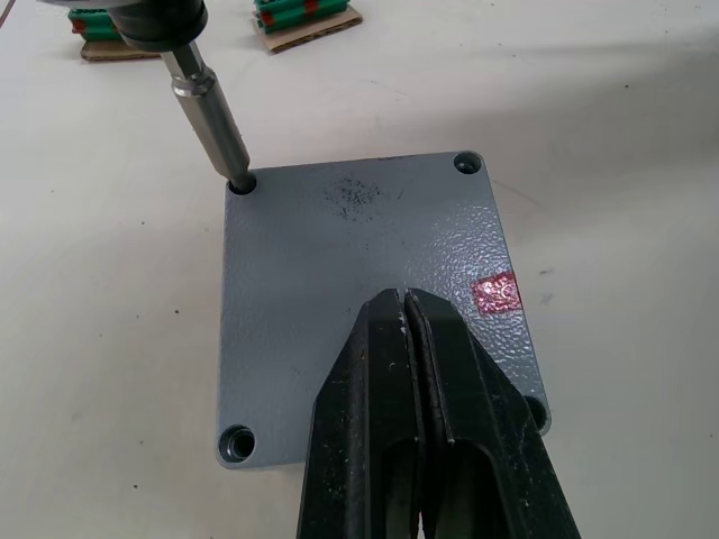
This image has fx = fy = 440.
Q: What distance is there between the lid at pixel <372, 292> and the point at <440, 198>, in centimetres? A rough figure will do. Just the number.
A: 3
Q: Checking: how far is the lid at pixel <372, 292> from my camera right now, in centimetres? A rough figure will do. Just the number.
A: 10
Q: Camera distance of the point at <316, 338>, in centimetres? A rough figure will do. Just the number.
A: 10
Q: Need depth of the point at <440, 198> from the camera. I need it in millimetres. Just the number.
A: 115
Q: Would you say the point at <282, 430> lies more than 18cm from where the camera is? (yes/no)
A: no
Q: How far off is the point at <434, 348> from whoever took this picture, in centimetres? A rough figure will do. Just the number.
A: 7
